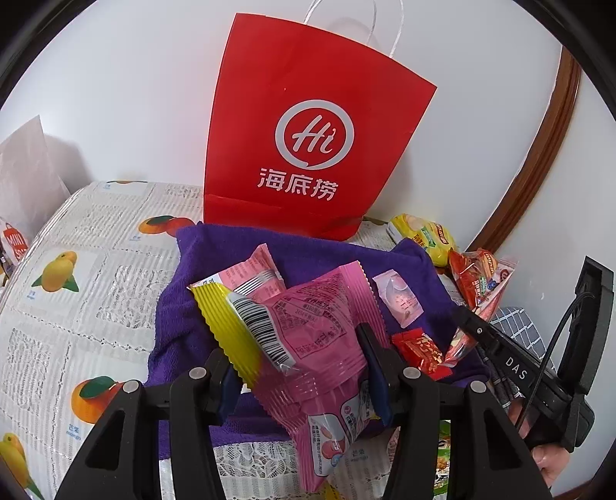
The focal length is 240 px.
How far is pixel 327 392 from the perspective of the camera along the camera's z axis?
0.08 metres

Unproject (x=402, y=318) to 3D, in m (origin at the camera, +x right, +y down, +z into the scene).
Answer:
(0.120, 0.063, 0.270)

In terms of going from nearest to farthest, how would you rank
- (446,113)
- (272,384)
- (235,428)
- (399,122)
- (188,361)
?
(272,384) → (235,428) → (188,361) → (399,122) → (446,113)

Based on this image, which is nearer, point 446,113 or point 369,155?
point 369,155

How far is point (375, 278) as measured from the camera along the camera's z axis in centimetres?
29.1

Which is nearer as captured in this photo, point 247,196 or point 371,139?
point 371,139

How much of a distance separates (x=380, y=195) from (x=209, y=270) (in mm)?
355

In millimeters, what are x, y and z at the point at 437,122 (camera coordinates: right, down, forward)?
(245, -268, 322)

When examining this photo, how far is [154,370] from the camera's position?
0.432 ft

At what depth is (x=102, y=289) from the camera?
181 mm

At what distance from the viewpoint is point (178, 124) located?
280 mm

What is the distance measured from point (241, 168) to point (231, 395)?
23.8 centimetres

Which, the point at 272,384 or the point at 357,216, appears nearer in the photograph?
the point at 272,384

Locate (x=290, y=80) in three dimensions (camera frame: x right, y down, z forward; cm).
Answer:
(-1.3, -17.7, 17.1)

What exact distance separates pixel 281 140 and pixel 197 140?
183 millimetres

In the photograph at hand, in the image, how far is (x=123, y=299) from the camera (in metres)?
0.18

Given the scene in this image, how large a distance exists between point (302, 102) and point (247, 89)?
0.06 m

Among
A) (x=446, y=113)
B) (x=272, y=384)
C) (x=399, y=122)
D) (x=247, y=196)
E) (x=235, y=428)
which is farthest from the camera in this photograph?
(x=446, y=113)

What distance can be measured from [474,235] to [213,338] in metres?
0.71

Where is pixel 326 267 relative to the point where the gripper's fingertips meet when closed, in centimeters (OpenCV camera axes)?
(2.7, -3.5, 16.5)

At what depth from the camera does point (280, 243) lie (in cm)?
27.5

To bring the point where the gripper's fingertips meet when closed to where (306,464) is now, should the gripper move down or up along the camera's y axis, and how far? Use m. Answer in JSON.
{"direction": "down", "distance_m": 0.043}

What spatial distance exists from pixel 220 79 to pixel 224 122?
0.05 meters

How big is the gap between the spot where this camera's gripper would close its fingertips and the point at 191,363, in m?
0.09

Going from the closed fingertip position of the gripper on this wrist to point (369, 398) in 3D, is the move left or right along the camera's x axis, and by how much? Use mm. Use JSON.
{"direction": "right", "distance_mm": 27}

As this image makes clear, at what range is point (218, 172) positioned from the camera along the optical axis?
247 mm

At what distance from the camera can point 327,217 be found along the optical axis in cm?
31.6
